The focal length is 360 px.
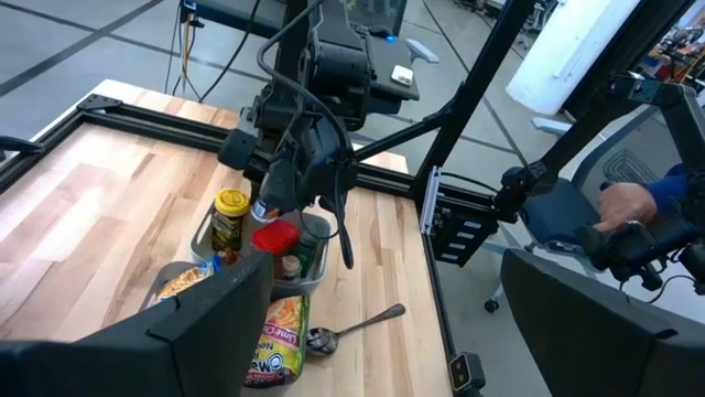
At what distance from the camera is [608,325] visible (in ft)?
0.220

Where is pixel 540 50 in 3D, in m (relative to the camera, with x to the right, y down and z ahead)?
(1.994, -1.636, 3.818)

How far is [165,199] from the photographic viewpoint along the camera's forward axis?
2.083 ft

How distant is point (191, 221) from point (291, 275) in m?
0.221

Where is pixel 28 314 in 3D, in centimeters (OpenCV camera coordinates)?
(-40.6, 14.0, 43.8)

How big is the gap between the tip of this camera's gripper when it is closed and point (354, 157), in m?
0.289

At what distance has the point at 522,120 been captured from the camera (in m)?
3.943

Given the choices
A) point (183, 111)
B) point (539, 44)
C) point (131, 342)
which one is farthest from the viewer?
point (539, 44)

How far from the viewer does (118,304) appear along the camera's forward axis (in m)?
0.478

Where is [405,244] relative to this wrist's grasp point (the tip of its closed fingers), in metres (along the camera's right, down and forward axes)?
(0.095, 0.069, 0.634)

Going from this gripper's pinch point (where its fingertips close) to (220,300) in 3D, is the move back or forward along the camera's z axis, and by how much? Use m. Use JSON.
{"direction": "back", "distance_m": 0.035}

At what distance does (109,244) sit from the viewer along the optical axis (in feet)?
1.765

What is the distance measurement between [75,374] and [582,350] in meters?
0.088

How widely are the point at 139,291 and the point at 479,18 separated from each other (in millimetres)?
6290

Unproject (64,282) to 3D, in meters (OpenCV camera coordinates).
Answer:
(-0.394, 0.110, 0.478)

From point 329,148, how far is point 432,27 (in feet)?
16.583

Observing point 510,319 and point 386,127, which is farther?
point 386,127

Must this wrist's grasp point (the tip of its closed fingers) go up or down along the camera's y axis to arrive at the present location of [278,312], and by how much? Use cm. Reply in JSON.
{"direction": "down", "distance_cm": 12.3}

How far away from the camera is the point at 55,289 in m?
0.468

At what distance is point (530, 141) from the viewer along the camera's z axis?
3.584m

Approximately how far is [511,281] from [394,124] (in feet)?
8.746

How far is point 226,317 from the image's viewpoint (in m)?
0.077

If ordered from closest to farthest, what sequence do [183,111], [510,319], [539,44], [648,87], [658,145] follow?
[648,87] < [183,111] < [658,145] < [510,319] < [539,44]

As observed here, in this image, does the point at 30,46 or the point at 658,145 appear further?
the point at 30,46

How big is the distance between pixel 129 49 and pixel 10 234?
8.756 ft

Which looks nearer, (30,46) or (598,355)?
(598,355)

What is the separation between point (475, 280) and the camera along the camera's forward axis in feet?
6.390
